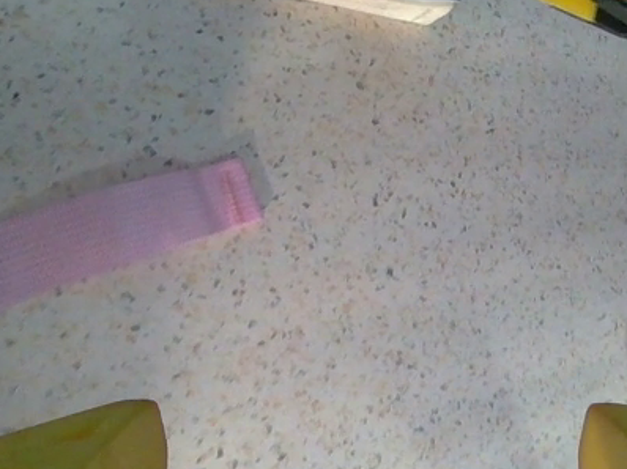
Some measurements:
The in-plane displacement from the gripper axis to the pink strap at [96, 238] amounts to 9 centimetres left and 3 centimetres down.
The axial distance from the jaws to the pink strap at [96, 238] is 11 centimetres.
